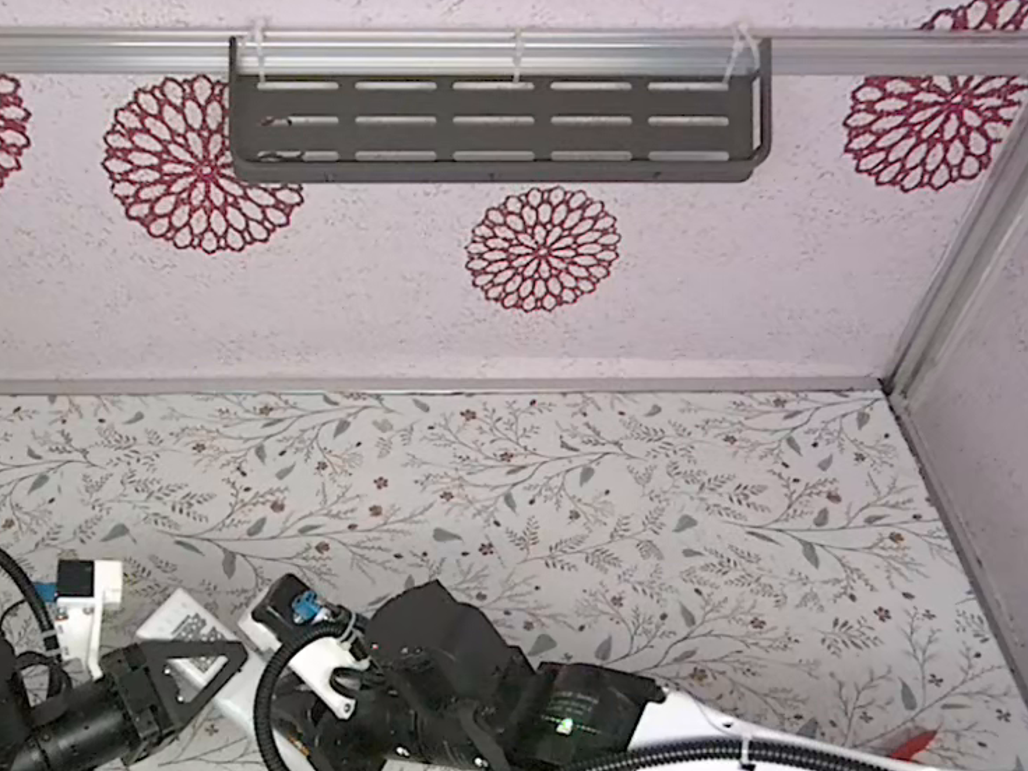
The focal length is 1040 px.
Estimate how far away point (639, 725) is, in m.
0.545
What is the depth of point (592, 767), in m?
0.536
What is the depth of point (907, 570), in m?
1.071
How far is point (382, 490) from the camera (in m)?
1.149
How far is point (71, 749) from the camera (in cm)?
68.2
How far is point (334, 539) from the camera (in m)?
1.099
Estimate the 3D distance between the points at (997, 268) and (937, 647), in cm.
41.8
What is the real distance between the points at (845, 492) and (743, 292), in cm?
25.3
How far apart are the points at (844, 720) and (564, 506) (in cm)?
34.3
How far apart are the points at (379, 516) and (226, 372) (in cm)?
29.3
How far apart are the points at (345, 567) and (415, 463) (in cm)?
16.3
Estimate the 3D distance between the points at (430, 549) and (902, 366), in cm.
62.9
